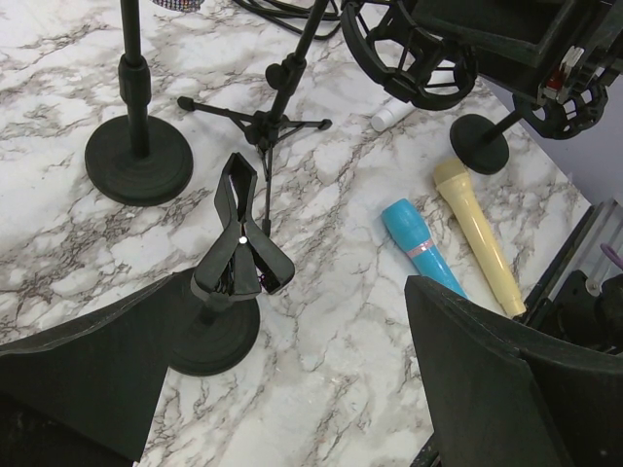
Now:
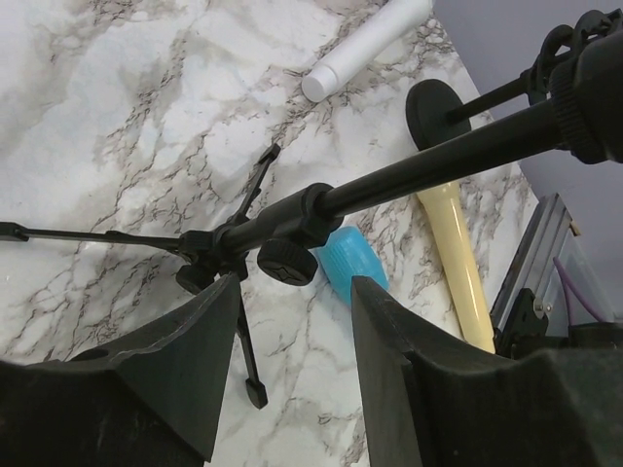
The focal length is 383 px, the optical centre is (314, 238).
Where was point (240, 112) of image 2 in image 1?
[333, 138]
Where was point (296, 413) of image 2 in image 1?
[369, 312]
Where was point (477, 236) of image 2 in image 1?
[520, 225]
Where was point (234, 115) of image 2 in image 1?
[330, 140]
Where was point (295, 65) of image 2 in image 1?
[367, 112]
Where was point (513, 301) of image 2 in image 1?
[564, 279]
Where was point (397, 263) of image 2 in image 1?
[445, 233]
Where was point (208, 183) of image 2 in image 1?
[315, 175]
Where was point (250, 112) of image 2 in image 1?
[339, 138]
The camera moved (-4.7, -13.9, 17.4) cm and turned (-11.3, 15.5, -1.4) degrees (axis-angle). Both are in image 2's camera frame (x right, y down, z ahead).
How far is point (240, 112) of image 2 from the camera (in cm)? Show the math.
In image 1: (333, 138)
Lens distortion: small
Without the rotation = (333, 138) rotated by (11.3, -15.5, 1.4) degrees = (229, 47)
Disparity in y = 47 - 112 = -65 px
Pixels from centre = 47 - 238 = -191 px
Depth = (focal length * move down - pixels from centre * move ahead) / disparity = (383 * (-13.9) - (-191) * 17.4) / (-65) = (-5323.7 - (-3323.4)) / (-65) = -2000.3 / (-65) = 30.8 cm
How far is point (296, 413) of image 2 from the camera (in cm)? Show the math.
In image 1: (369, 312)
Lens distortion: small
Without the rotation = (369, 312) rotated by (11.3, -15.5, 1.4) degrees = (263, 235)
Disparity in y = 235 - 413 = -178 px
Pixels from centre = 235 - 238 = -3 px
Depth = (focal length * move down - pixels from centre * move ahead) / disparity = (383 * (-13.9) - (-3) * 17.4) / (-178) = (-5323.7 - (-52.2)) / (-178) = -5271.5 / (-178) = 29.6 cm
